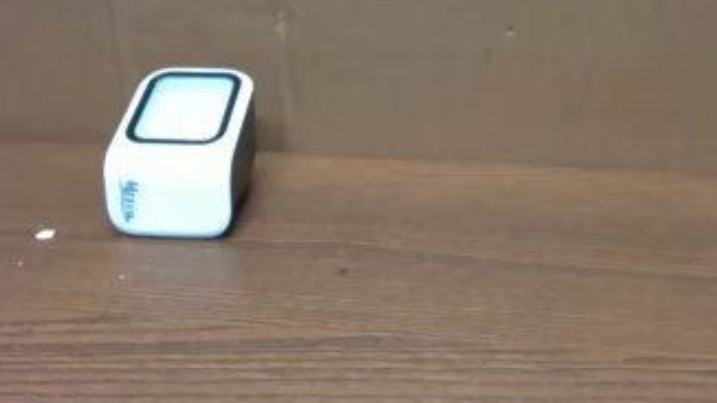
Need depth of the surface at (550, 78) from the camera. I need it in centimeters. 59.7 centimeters
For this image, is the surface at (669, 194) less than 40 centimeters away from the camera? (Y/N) N
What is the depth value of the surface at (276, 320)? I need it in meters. 0.428 meters
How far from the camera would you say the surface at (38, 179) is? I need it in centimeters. 61.3 centimeters
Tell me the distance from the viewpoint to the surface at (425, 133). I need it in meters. 0.640 meters
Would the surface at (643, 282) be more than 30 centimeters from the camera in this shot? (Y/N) Y
